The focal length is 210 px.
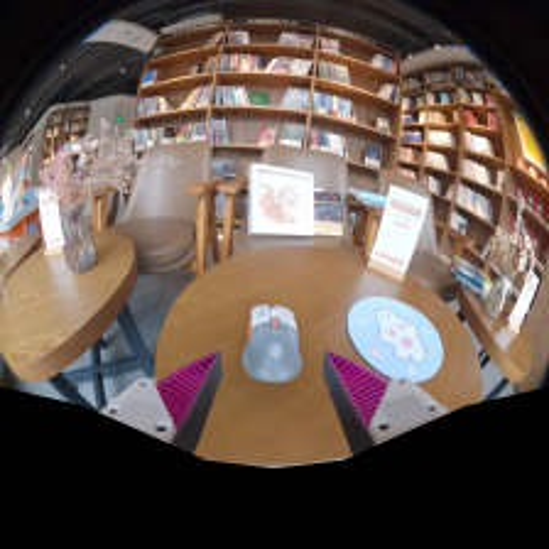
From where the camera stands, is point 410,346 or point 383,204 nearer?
point 410,346

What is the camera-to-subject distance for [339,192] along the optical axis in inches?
38.65

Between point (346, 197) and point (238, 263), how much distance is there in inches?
30.49

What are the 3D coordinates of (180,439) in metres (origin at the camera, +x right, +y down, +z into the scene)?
(-0.039, 0.068, 0.060)

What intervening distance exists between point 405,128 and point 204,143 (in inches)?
138.31

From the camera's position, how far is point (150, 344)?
820 millimetres

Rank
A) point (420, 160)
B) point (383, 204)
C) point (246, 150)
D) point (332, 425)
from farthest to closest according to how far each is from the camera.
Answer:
point (420, 160) → point (246, 150) → point (383, 204) → point (332, 425)

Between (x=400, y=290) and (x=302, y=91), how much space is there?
1805mm

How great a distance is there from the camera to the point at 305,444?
0.16 metres

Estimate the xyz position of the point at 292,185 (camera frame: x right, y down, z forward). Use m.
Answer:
(0.077, -0.374, 0.853)

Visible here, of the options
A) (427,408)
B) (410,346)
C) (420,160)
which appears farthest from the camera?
(420,160)

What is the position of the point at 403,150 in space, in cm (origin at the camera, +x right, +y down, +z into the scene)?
(217.4, -207.9, 267.7)

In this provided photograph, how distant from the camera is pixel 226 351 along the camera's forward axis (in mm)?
258

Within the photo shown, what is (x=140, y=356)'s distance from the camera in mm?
571

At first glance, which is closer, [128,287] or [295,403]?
[295,403]

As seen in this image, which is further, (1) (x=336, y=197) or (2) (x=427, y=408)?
(1) (x=336, y=197)

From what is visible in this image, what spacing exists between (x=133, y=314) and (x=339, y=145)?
1983 millimetres

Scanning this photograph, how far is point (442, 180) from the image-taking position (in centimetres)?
203.2

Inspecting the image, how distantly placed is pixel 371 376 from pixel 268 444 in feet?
0.45

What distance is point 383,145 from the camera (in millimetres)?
1717

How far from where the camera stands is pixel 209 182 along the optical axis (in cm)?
74.4

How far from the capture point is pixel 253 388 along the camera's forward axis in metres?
0.22

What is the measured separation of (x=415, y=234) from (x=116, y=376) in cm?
107.8
